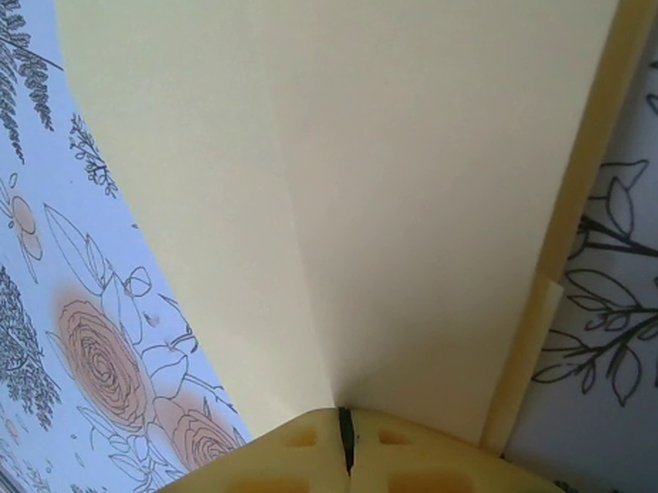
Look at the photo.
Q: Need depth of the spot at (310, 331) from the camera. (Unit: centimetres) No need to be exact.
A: 9 centimetres
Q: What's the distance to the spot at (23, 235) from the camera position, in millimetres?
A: 148 millimetres
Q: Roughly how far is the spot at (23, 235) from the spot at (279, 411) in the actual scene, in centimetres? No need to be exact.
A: 9 centimetres
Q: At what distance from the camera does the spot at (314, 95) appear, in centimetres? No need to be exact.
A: 7 centimetres
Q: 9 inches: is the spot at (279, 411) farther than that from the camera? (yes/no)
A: no
